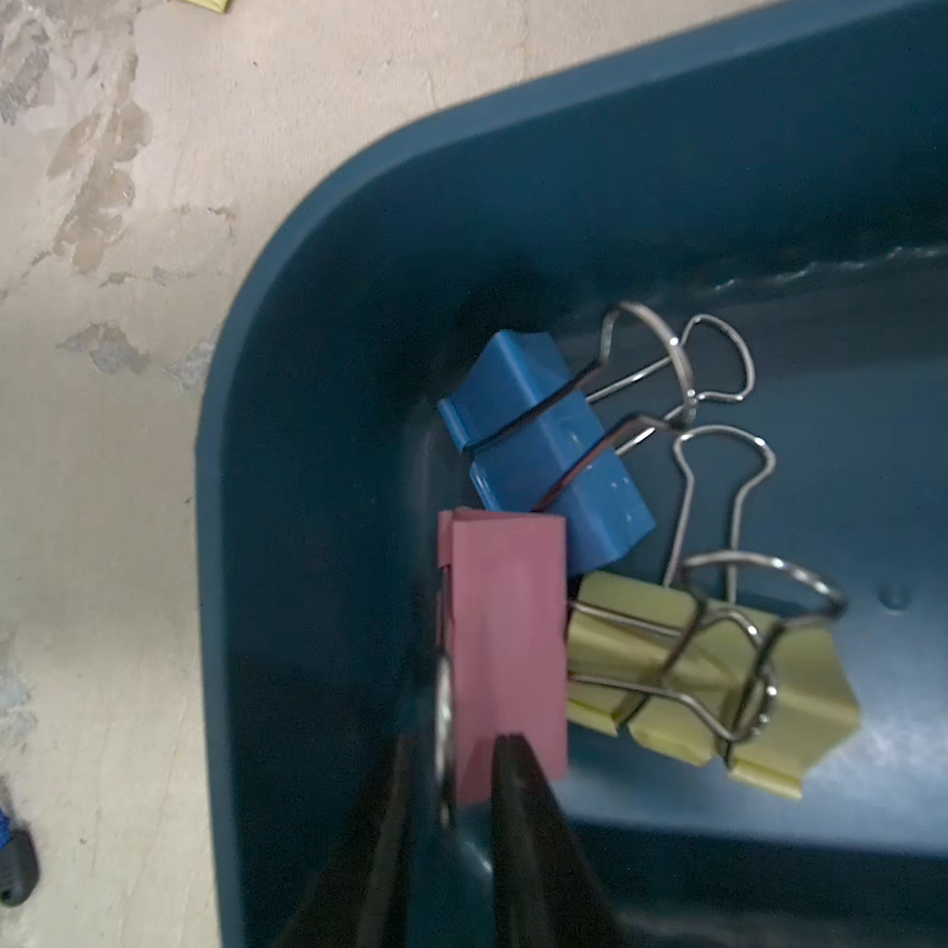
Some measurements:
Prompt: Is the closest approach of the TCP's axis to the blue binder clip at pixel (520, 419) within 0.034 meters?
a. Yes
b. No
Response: b

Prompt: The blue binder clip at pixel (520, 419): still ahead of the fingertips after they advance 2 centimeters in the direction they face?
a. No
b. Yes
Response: b

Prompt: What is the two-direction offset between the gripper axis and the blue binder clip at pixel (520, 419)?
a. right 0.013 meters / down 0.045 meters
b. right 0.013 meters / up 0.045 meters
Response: b

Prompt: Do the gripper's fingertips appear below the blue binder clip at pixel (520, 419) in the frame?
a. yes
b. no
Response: a

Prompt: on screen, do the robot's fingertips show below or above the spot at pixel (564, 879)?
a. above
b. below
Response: a

